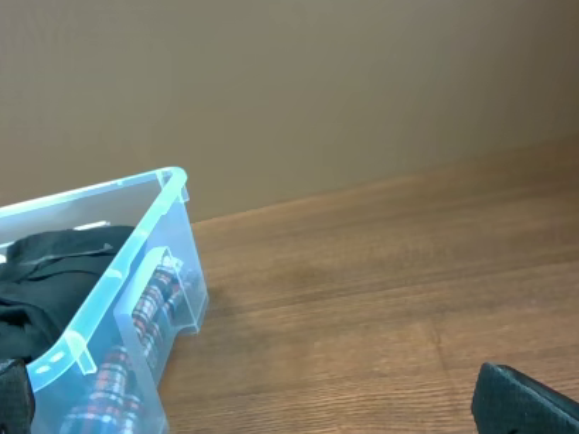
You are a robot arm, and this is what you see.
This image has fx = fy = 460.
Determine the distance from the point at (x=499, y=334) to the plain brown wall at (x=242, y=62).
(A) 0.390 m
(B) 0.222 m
A
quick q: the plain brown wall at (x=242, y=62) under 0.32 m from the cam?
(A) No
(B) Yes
A
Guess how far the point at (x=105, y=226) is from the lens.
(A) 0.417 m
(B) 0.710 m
A
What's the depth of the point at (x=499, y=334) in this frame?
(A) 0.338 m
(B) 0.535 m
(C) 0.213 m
A
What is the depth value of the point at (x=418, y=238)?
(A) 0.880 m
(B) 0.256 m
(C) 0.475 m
C
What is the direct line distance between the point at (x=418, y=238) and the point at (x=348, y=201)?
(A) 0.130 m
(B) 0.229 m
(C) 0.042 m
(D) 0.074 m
A
